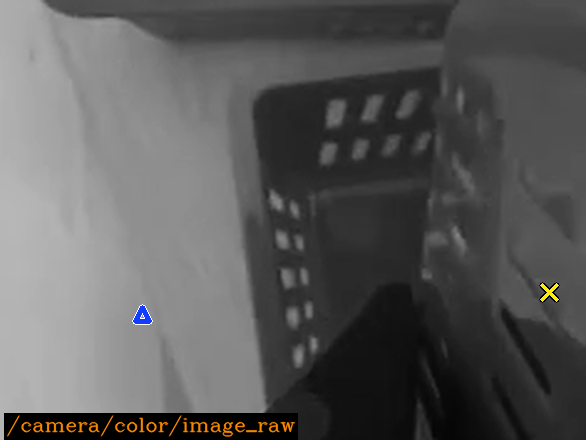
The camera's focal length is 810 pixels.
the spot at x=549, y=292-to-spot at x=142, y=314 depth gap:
7 in.
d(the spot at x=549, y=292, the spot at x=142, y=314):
7 in.
